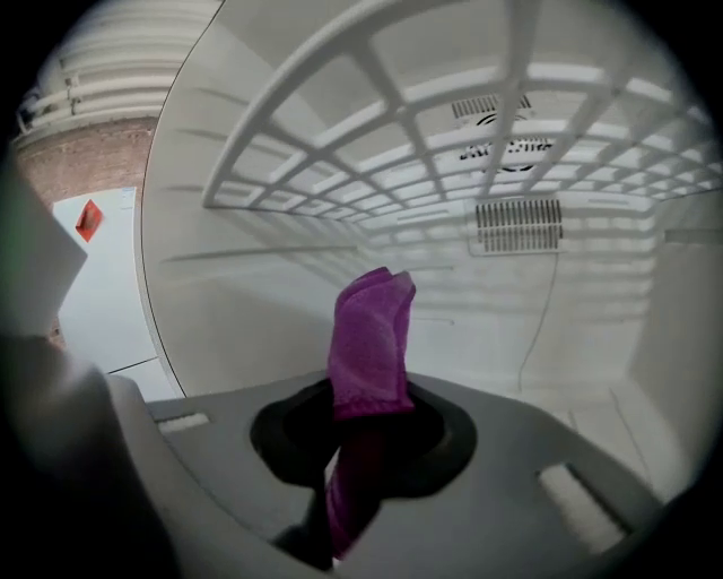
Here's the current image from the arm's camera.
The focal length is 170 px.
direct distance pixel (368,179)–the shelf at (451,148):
1.8 inches.
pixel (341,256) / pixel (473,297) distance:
5.7 inches.
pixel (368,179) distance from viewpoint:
3.4 inches.
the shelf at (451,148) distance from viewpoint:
2.2 inches.
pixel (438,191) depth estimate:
4.4 inches.
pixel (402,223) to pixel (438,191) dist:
2.9 inches.
